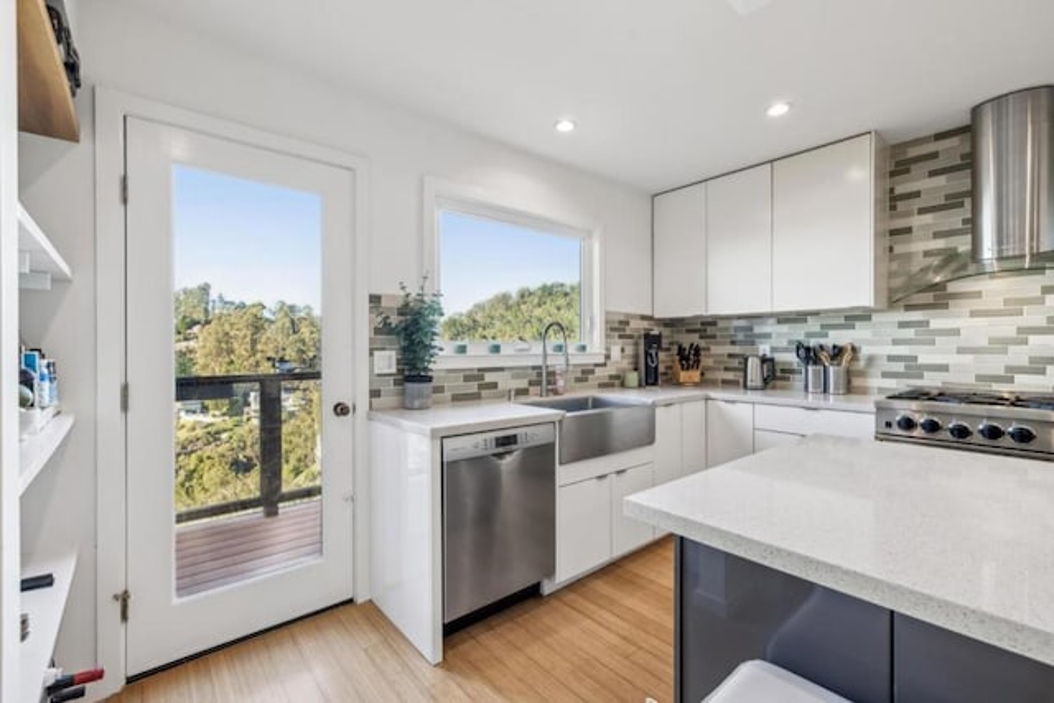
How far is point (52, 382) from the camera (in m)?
1.509
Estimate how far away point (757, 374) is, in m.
3.266
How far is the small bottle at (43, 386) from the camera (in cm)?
138.6
